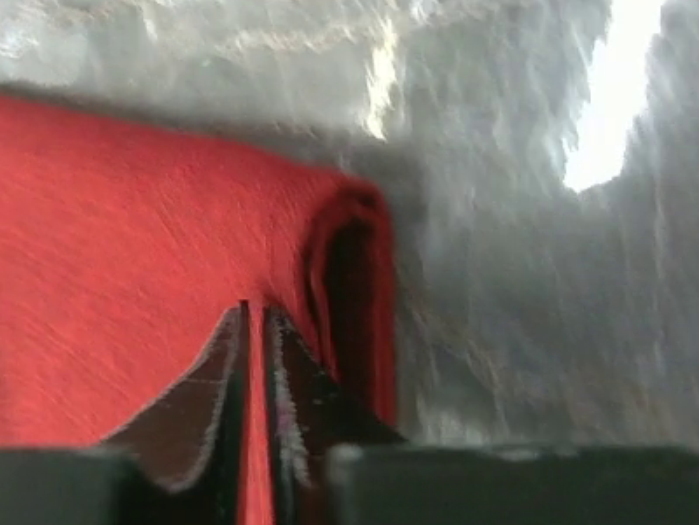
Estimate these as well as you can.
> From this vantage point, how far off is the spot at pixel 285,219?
About 0.138 meters
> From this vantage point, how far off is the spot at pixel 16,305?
About 0.261 meters
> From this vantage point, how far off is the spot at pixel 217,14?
About 0.138 meters
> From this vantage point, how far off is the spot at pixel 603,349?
About 0.106 meters
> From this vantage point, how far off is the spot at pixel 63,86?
About 0.194 meters
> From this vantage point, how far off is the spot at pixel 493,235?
About 0.112 meters
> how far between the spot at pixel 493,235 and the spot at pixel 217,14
About 0.074 meters
